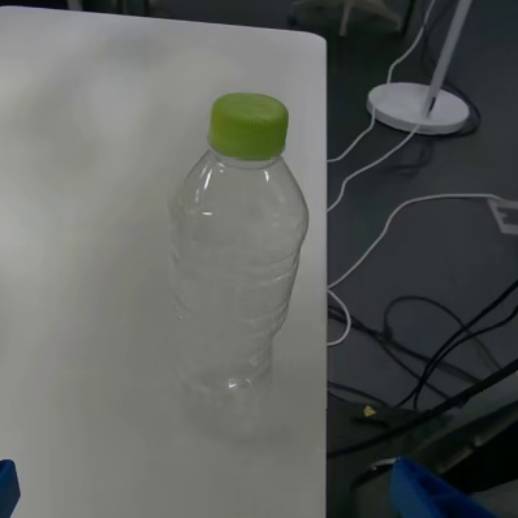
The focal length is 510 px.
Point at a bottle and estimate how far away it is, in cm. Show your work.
Location: (236, 288)
Edge pixels: (171, 264), (298, 264)
Size in the image = 298 - 171 = 127 px
Actual size ≈ 6.1 cm
Distance = focal length * actual size / size in the image = 510 * 6.1 / 127 = 24.5 cm
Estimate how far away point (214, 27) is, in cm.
87.6
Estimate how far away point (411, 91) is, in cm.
238.9
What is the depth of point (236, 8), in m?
3.427
